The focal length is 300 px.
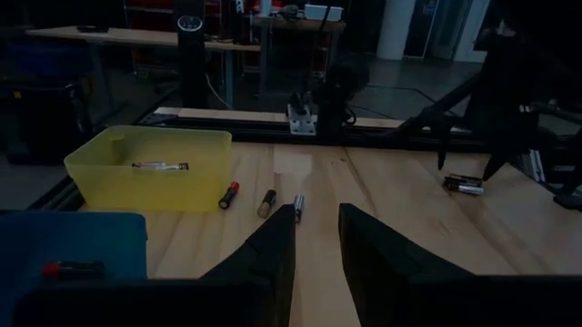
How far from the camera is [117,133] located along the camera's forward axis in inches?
17.58

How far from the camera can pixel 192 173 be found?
0.358 metres

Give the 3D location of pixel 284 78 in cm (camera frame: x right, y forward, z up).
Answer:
(-9.6, 316.0, 94.2)

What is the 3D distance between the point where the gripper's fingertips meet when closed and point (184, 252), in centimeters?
25.9

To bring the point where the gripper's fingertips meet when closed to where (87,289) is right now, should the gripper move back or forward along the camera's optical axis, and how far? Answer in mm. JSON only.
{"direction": "back", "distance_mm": 75}

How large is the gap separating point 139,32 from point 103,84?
24.21 inches

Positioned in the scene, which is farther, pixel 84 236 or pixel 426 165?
pixel 426 165

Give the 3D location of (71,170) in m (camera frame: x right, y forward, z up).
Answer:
(-0.260, 0.342, -0.005)

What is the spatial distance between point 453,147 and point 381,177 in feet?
0.756

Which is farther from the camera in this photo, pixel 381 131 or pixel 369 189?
pixel 381 131

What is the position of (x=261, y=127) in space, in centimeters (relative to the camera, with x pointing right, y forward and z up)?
(-6.7, 62.2, 8.2)

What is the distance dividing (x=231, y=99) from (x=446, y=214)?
9.080ft

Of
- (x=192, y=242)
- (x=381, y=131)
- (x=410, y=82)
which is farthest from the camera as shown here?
(x=410, y=82)

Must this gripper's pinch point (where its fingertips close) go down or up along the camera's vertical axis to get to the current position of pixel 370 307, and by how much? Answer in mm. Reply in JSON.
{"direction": "down", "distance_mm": 19}

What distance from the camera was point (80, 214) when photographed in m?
0.264

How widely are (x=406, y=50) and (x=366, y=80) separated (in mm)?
5271

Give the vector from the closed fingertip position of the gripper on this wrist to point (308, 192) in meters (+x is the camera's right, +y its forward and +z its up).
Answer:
(0.013, 0.335, -0.020)

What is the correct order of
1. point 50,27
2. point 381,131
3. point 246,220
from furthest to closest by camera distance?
point 50,27
point 381,131
point 246,220

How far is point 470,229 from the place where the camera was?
1.293 feet

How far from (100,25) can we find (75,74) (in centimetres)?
66.4

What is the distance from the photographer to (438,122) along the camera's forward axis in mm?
473

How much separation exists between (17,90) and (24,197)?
0.677 meters

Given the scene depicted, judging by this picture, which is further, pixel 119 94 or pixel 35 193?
pixel 119 94

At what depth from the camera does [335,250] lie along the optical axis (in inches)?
13.44

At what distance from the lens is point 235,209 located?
0.395 m

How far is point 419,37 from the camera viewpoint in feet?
16.463

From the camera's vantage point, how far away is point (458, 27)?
484.8 cm
